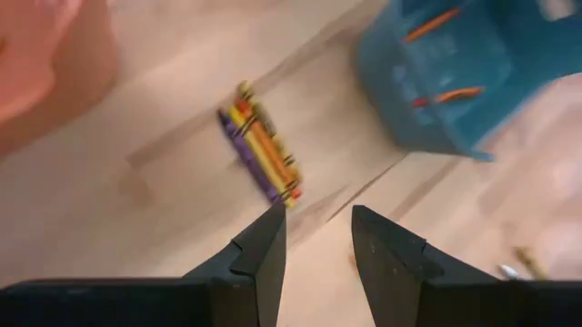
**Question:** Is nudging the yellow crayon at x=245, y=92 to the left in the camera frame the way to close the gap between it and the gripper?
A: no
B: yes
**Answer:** A: no

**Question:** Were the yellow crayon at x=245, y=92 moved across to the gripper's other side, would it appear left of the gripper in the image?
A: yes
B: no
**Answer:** B: no

